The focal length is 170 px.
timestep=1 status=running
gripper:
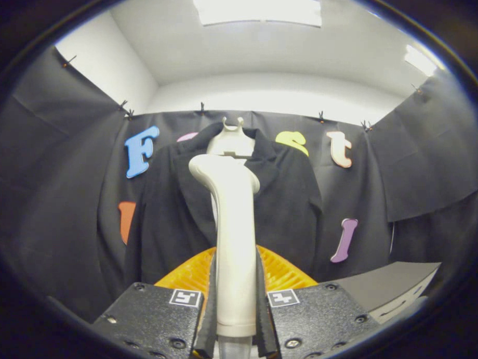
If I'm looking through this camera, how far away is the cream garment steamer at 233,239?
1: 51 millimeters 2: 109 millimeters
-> 2
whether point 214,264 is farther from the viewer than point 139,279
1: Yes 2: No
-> 2
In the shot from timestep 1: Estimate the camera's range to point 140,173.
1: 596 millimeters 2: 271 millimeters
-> 1
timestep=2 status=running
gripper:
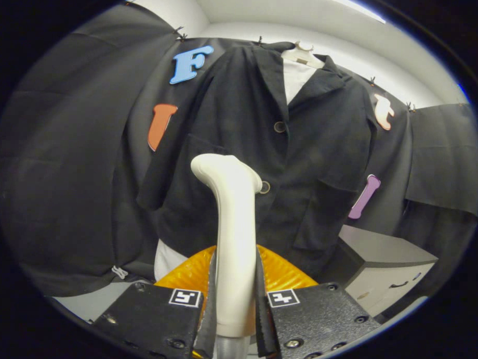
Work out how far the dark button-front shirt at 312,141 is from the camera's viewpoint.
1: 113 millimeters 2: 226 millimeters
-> 2
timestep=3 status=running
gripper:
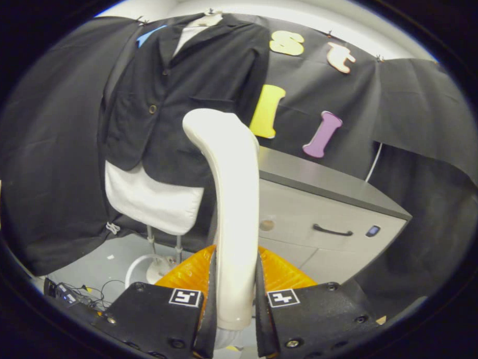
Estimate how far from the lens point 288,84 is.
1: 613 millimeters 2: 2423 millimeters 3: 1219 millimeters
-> 1
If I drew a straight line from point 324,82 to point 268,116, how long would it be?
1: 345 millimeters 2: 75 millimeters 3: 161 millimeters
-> 1
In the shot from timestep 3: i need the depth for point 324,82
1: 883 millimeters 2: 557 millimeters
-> 2
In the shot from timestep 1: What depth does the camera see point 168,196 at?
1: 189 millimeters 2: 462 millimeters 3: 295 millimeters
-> 3
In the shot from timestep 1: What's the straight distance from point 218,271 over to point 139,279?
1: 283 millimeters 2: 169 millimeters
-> 1
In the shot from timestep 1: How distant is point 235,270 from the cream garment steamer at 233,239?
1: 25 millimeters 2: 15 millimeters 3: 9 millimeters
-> 1
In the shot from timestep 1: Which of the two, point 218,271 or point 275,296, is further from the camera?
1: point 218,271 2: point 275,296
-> 1
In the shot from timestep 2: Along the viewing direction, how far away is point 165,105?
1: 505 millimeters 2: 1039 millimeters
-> 1
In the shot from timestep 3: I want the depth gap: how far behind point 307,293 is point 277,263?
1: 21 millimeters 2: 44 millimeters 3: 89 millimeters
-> 2
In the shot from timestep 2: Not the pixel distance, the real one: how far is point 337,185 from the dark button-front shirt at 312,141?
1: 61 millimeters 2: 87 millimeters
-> 2
